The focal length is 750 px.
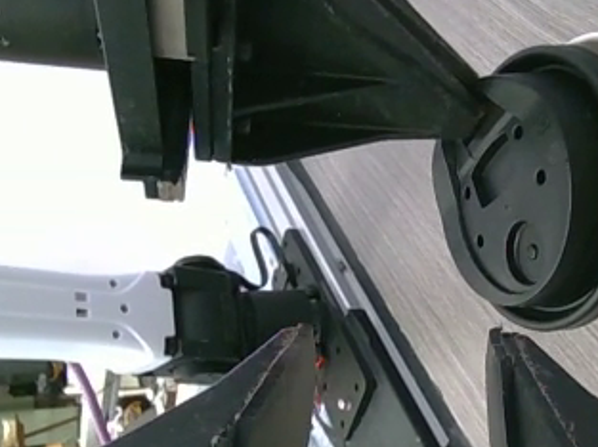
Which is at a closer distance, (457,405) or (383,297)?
(457,405)

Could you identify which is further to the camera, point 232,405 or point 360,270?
point 360,270

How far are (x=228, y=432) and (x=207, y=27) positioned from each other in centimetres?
10.1

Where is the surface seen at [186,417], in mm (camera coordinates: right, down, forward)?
(-14, 25, 98)

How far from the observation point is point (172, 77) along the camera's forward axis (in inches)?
7.60

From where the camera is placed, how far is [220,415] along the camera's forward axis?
0.318 feet

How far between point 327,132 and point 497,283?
0.230 ft

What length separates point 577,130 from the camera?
19.4cm

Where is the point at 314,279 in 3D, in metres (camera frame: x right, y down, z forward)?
(0.014, 0.048, 0.634)

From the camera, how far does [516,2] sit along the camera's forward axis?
0.402 meters

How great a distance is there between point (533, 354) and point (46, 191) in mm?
783

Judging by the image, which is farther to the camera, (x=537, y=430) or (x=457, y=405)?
(x=457, y=405)

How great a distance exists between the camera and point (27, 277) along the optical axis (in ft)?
1.558

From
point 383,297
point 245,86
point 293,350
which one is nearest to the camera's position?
point 293,350

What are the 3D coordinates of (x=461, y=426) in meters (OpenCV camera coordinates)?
(0.098, 0.123, 0.439)

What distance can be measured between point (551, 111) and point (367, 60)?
0.171ft

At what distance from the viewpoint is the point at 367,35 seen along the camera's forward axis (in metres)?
0.194

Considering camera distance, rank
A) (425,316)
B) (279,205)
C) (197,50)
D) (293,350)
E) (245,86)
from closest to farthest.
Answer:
(293,350)
(197,50)
(245,86)
(425,316)
(279,205)

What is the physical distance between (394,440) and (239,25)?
15.06 inches

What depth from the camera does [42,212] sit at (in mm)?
851

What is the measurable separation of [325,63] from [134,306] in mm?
341

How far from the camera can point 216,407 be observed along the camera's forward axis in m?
0.100

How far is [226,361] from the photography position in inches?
21.89
